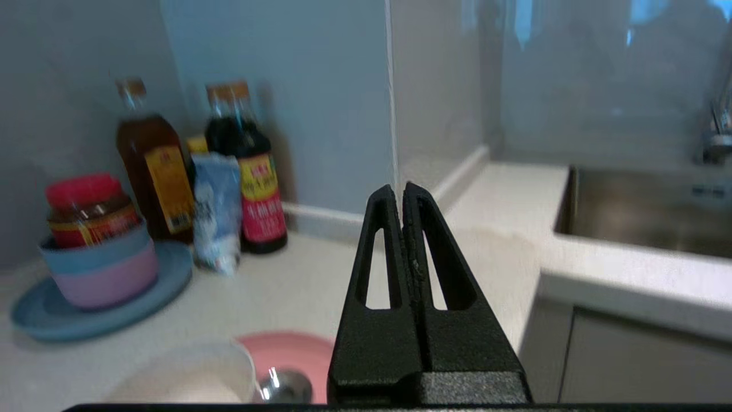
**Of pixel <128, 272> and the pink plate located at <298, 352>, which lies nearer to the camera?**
the pink plate located at <298, 352>

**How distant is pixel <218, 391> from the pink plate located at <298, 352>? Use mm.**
76 mm

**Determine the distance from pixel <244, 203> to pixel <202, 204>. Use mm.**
57 mm

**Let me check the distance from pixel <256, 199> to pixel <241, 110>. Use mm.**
126 mm

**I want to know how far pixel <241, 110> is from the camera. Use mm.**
521 mm

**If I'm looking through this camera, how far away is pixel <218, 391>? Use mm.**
313 mm

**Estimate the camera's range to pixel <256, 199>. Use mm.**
532 mm

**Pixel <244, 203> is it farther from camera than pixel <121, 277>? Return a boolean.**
true

